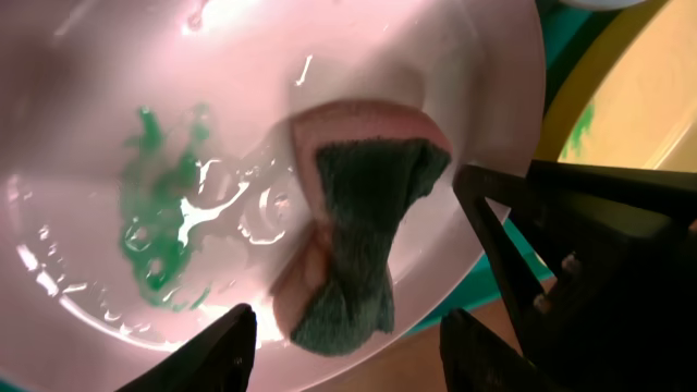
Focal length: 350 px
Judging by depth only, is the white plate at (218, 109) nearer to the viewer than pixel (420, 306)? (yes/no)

Yes

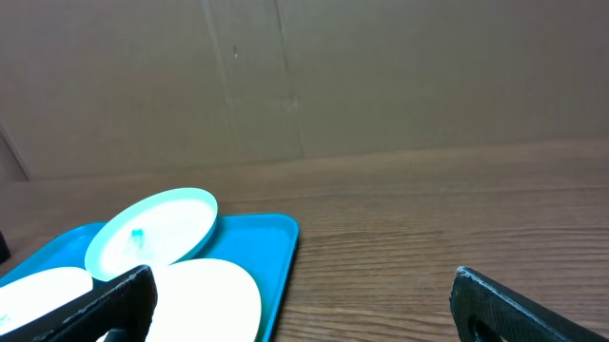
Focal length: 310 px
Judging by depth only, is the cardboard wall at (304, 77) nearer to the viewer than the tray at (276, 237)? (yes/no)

No

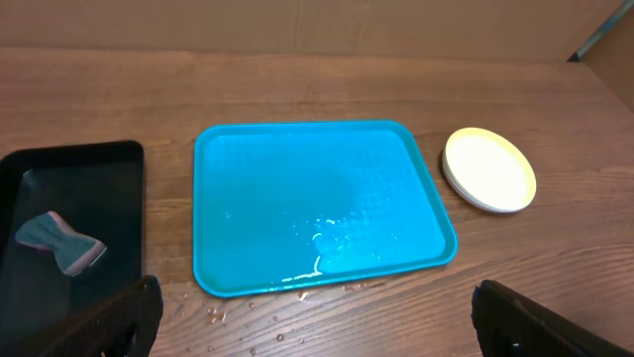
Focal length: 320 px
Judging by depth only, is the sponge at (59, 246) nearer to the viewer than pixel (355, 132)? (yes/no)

Yes

